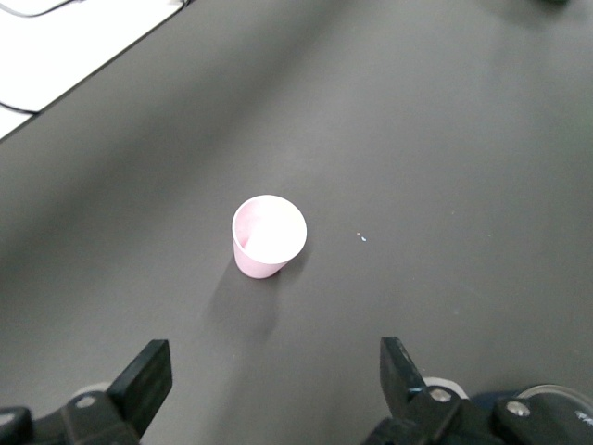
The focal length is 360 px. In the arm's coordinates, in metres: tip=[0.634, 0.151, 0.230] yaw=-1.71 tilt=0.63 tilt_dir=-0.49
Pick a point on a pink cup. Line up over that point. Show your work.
Pink cup: at (269, 224)
Spot straight below the gripper: (237, 395)
Offset right in the image ≈ 0.022 m
Offset up in the image ≈ 0.175 m
Image right, in the arm's axes = (cos(yaw), sin(yaw)) = (cos(-1.71), sin(-1.71)) = (-0.139, -0.990)
Image up, in the arm's axes = (-sin(yaw), cos(yaw)) = (0.990, -0.139)
Move = offset right × image right + offset up × image up = 0.022 × (-0.139, -0.990) + 0.175 × (0.990, -0.139) = (0.170, -0.046) m
Goal = tip + move = (0.634, 0.151) + (0.170, -0.046) = (0.804, 0.105) m
Length of the move = √(0.170² + (-0.046)²) = 0.176 m
Lined up before moving (within 0.02 m)? 0.176 ≥ 0.02, so no
